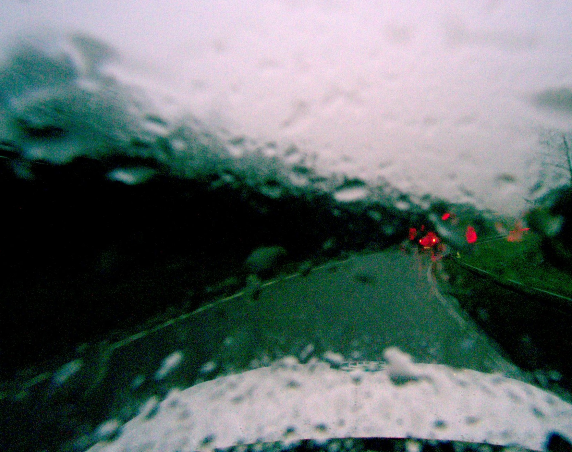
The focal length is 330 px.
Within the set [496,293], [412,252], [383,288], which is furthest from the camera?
[412,252]

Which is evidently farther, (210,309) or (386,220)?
(386,220)

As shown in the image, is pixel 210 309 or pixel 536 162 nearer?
pixel 210 309

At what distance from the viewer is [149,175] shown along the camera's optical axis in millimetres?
21163

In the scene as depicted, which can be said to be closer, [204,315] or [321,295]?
[204,315]

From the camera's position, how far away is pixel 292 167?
30.3 meters

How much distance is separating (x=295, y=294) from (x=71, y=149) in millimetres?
12624

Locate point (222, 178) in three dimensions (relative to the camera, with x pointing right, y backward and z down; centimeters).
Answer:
(-371, -2196, -287)

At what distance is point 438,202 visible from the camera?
38.9 feet

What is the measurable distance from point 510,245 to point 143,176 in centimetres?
3814

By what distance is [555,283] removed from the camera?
632 cm

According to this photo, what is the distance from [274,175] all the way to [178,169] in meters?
7.47

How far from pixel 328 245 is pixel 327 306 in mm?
26706

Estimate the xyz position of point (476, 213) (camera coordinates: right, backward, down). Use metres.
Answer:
(7.02, -11.19, -0.48)

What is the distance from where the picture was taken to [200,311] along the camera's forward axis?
22.2ft

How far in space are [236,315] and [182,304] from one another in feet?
5.08

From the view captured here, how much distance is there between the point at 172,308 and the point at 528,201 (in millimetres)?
36461

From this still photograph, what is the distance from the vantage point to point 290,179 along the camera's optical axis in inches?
1189

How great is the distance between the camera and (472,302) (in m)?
6.49

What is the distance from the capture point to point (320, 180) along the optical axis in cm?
3133

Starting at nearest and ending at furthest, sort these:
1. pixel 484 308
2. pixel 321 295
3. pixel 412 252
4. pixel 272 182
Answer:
pixel 484 308 → pixel 321 295 → pixel 412 252 → pixel 272 182

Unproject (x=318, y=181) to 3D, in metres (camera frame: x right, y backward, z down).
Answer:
(3.27, -31.75, -4.16)

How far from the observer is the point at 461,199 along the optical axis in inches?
451
